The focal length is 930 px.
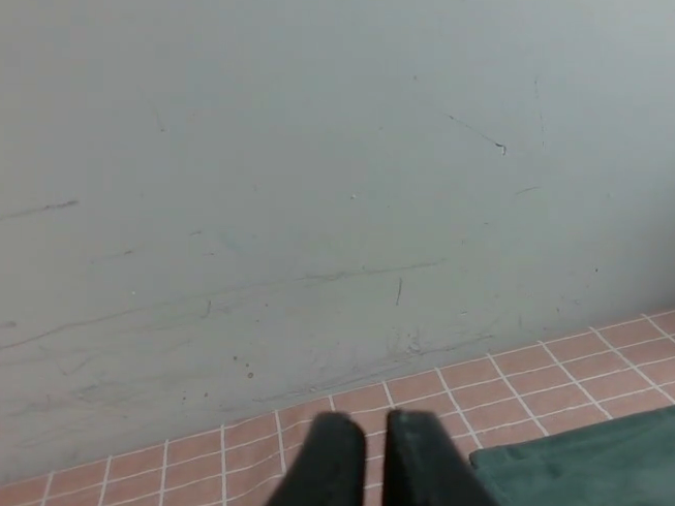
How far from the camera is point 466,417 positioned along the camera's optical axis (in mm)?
735

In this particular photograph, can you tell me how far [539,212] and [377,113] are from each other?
0.578ft

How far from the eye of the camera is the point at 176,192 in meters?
0.768

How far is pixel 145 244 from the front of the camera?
77.7cm

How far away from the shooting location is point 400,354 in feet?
2.779

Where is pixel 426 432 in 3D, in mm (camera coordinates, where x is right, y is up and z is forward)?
(10, -21, 108)

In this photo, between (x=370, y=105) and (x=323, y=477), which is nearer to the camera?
(x=323, y=477)

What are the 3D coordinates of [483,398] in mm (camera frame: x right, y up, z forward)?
(119, -119, 760)

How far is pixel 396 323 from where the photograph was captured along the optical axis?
83.9cm

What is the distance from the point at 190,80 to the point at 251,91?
1.94 inches

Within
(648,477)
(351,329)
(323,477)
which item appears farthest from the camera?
(351,329)

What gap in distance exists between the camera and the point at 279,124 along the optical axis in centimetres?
76.8

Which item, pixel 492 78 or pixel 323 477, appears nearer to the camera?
pixel 323 477

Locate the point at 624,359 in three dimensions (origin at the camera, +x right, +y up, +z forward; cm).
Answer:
(23.9, -8.9, 77.4)

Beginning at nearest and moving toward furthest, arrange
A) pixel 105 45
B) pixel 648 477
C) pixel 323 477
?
pixel 323 477, pixel 648 477, pixel 105 45

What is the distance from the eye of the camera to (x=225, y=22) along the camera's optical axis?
73.4cm

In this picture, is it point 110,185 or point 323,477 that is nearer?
point 323,477

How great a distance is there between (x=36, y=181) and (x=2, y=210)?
0.036 m

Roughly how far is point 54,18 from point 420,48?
0.289m

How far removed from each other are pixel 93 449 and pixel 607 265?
489mm

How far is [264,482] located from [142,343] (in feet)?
0.571

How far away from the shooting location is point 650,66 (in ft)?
2.673

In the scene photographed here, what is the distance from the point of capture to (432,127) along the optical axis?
31.27 inches
